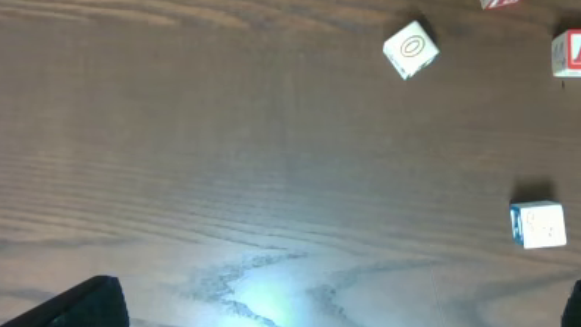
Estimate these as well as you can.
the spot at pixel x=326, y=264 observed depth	0.39 meters.
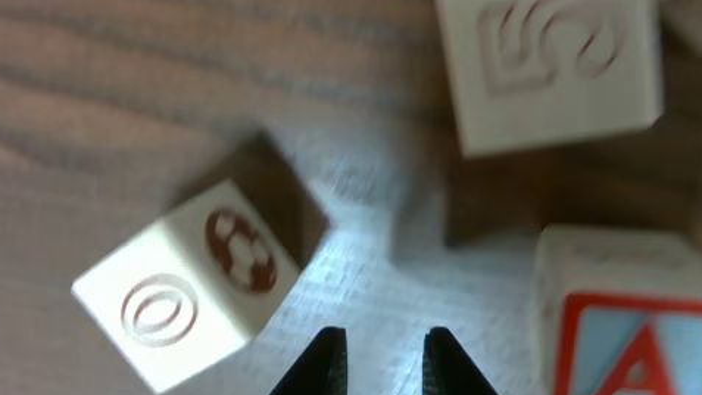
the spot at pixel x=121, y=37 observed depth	0.12 meters.
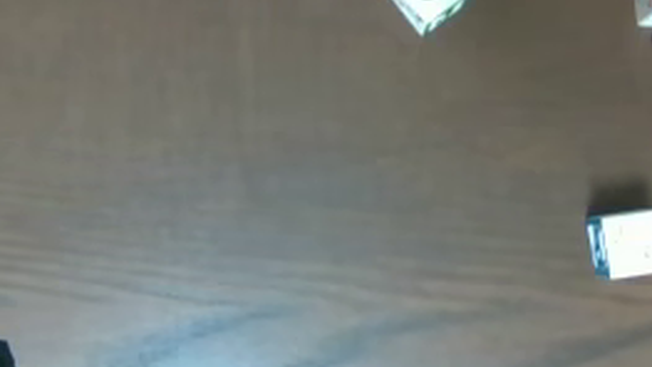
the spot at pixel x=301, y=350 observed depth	0.42 meters.
